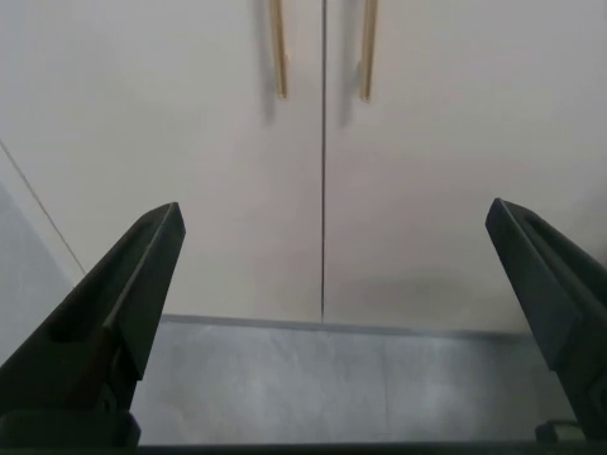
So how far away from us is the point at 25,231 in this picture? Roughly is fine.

569mm.

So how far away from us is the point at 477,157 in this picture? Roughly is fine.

403mm.

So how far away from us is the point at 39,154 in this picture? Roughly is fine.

452mm.

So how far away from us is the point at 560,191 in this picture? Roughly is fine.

422mm.

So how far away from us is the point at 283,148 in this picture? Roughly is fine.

413mm.

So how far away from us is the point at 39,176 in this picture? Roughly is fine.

474mm.

